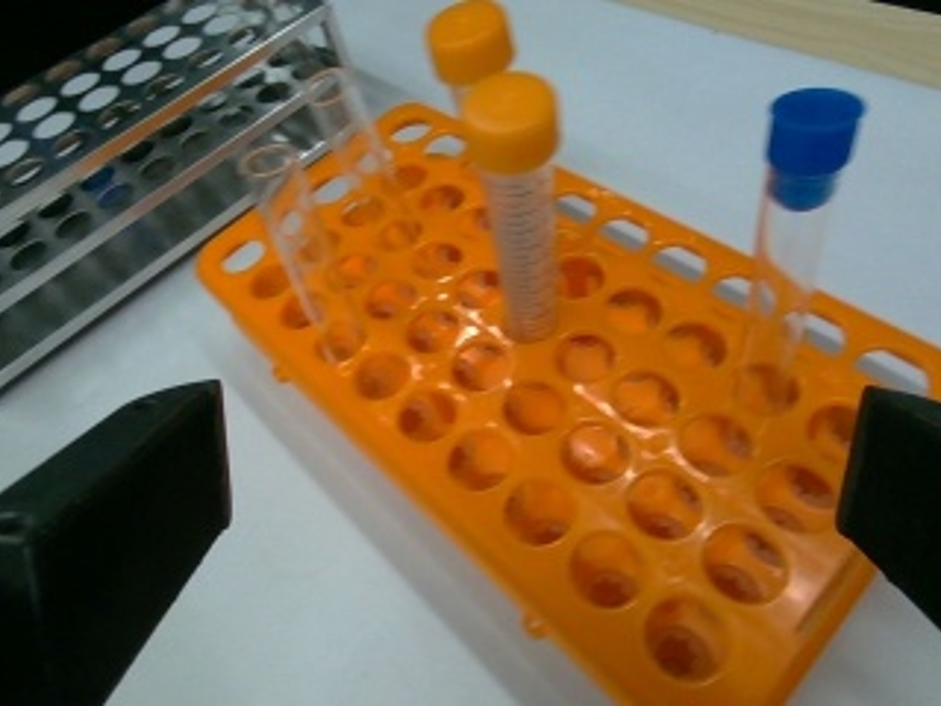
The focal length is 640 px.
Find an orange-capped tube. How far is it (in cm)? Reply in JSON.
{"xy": [507, 101], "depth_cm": 13.2}
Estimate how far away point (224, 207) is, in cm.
32.9
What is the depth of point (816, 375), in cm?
17.4
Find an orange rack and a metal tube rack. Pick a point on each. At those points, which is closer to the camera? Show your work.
Orange rack: pixel (633, 498), depth ≈ 16.6 cm
Metal tube rack: pixel (27, 254), depth ≈ 29.3 cm
Comparison: 16.6 < 29.3
Answer: orange rack
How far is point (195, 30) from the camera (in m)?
0.318
